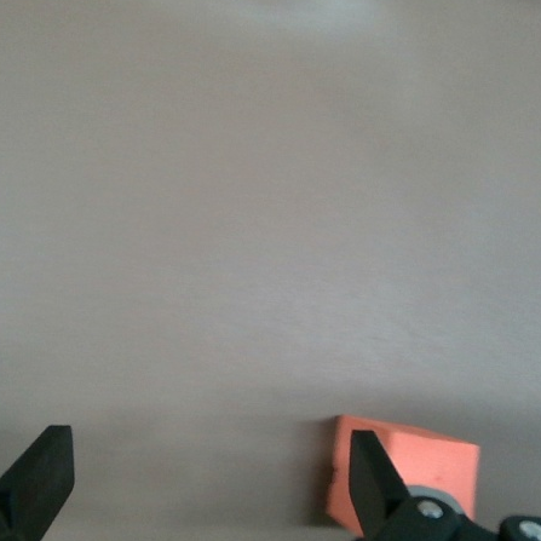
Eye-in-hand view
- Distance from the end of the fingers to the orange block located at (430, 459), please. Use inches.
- I'd put it at 6 in.
